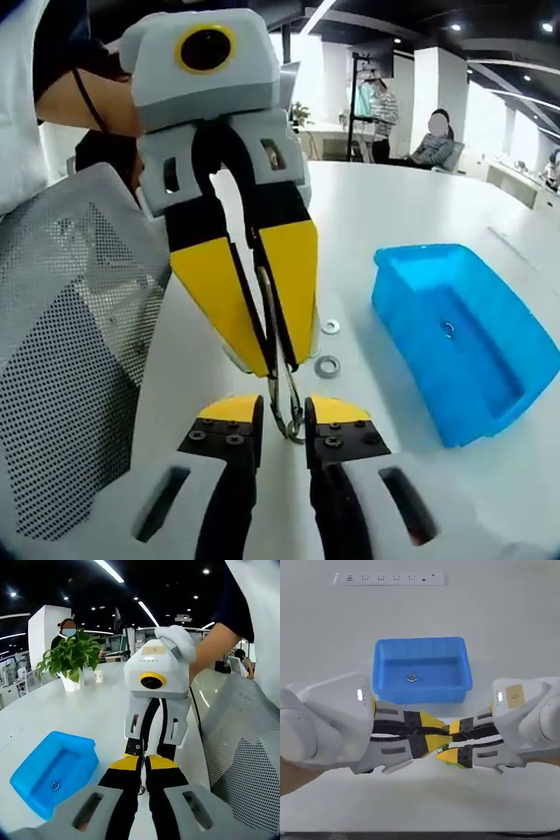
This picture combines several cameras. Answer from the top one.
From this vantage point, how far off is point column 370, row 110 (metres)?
It's 1.475 metres away.
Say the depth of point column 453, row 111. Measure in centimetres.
263.0 centimetres, roughly.
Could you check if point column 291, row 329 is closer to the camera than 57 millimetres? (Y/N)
N
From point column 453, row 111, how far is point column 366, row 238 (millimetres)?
roughly 4577 millimetres
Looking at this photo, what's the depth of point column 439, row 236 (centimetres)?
Close to 32.6 centimetres.
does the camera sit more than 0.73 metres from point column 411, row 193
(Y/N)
N
